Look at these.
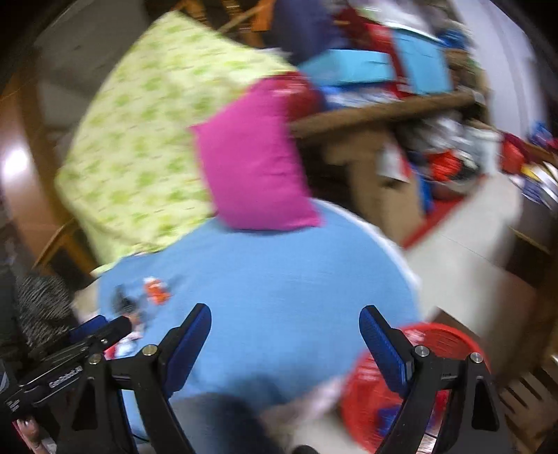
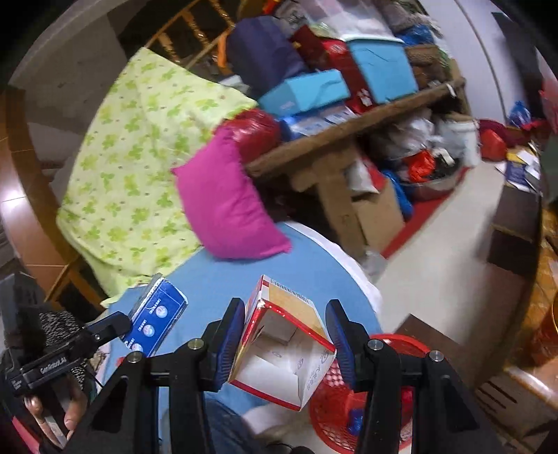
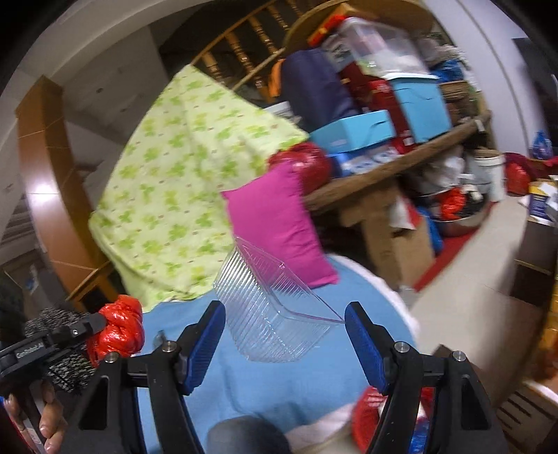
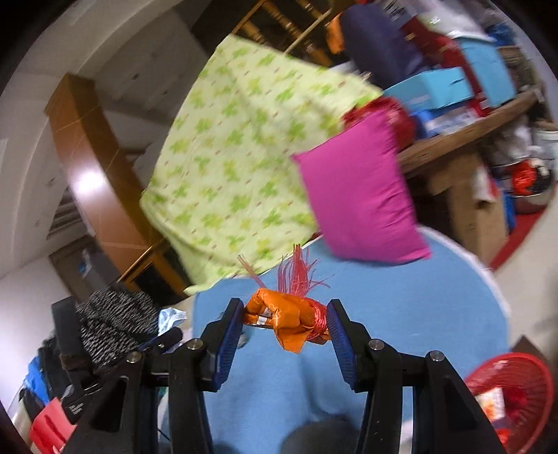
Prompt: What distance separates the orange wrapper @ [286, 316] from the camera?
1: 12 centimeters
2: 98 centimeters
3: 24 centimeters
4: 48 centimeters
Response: 1

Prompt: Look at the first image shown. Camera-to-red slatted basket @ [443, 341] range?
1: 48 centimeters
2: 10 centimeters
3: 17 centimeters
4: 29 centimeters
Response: 4

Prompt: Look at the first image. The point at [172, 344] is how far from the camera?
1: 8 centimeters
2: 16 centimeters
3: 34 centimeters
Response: 1

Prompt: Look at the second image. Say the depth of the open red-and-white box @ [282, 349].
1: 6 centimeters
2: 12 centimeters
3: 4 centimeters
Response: 2

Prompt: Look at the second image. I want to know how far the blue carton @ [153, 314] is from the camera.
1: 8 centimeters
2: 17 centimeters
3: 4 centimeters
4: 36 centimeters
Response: 2

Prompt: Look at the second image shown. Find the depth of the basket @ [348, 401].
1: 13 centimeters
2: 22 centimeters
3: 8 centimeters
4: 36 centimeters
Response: 4

